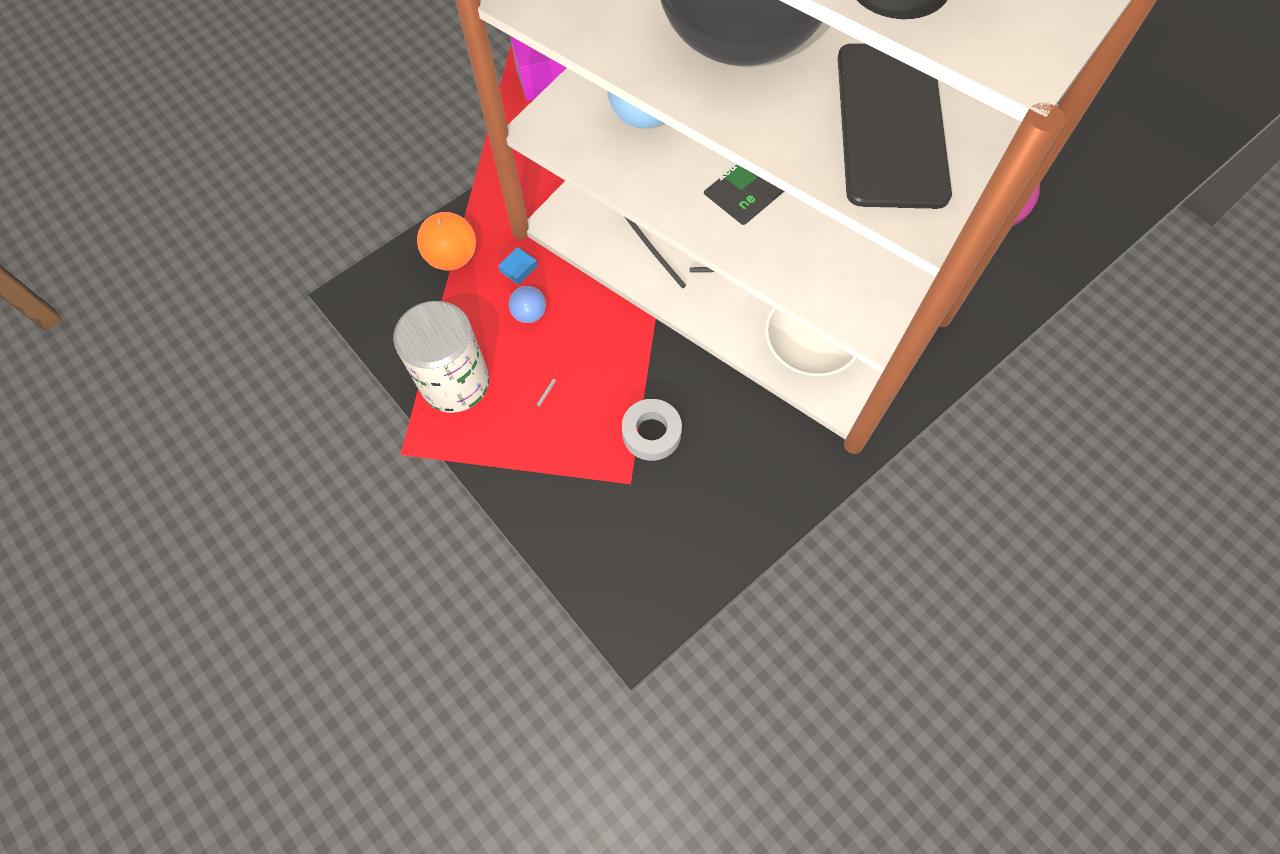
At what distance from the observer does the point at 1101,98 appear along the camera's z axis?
1057mm

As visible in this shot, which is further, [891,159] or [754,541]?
[754,541]

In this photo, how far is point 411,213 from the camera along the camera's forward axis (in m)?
2.072

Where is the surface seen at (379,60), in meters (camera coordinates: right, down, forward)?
(-0.702, -0.988, 2.274)

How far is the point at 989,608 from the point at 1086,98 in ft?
4.161

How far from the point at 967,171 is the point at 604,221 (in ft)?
1.493

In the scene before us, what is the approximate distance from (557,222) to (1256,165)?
5.698 feet

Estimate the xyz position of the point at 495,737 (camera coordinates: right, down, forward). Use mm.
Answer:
(-272, 585, 1590)

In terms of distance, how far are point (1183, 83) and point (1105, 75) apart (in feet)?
2.005

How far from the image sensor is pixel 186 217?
2.075 metres

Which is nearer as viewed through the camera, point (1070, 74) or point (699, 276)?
point (1070, 74)

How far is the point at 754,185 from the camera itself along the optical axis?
0.806m

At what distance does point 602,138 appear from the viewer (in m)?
0.832

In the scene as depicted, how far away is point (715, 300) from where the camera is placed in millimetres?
932

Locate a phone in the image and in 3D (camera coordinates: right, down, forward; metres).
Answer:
[891, 132], at (0.187, -0.219, 0.628)

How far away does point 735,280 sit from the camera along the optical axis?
2.526 ft

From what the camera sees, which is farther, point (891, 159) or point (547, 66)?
point (547, 66)

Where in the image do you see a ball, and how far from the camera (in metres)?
[527, 304], 0.901 metres

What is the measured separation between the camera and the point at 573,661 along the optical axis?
1644 mm
